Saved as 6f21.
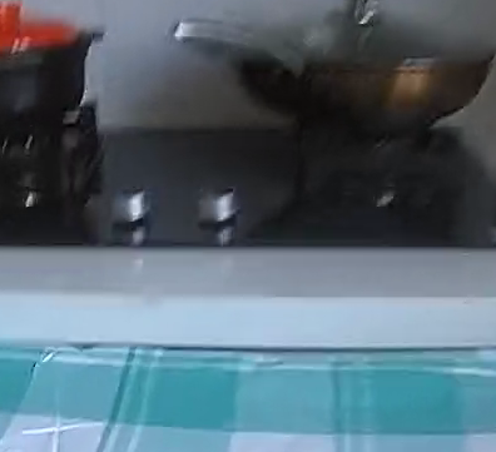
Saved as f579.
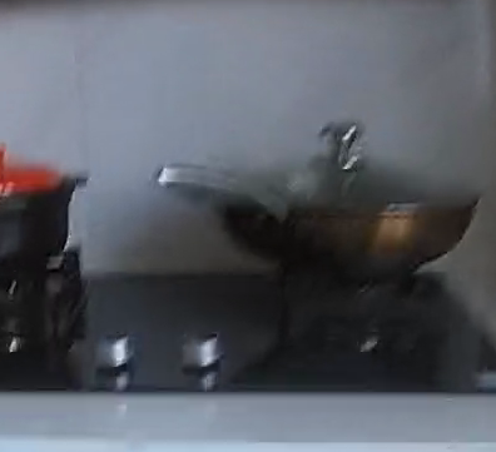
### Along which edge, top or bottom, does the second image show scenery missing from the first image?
top

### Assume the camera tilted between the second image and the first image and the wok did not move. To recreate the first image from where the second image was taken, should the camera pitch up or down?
down

